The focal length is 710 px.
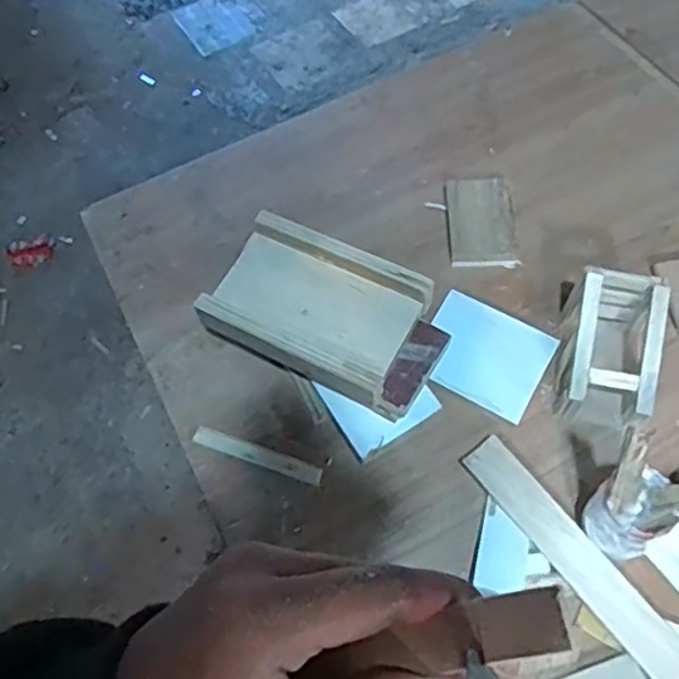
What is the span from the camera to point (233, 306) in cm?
69.9

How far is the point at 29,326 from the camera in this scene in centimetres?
167.6

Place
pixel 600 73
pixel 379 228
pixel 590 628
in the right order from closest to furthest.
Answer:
pixel 590 628
pixel 379 228
pixel 600 73

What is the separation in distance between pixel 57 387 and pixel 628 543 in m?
1.32

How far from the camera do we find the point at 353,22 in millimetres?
2134

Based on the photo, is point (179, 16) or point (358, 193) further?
point (179, 16)

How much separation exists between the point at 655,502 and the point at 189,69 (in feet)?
6.04

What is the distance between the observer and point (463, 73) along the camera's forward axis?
3.274 ft

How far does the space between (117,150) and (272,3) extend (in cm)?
70.8

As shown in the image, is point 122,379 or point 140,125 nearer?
point 122,379

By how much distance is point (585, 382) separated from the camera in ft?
2.33

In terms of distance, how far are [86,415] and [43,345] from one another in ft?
0.69

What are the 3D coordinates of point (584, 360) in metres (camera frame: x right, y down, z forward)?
(0.239, 0.019, 0.713)

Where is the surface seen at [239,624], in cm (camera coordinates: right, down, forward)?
(-2.9, 8.3, 21.3)

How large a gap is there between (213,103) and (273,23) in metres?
0.35

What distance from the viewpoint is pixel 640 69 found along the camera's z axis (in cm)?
100.1

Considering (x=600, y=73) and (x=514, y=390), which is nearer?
(x=514, y=390)

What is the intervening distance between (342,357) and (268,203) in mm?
298

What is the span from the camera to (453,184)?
0.88m

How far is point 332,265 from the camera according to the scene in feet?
2.38

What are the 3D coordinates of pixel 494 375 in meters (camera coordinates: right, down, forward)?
(0.164, 0.037, 0.768)

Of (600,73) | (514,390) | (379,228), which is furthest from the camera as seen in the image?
(600,73)

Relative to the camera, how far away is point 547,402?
0.76m
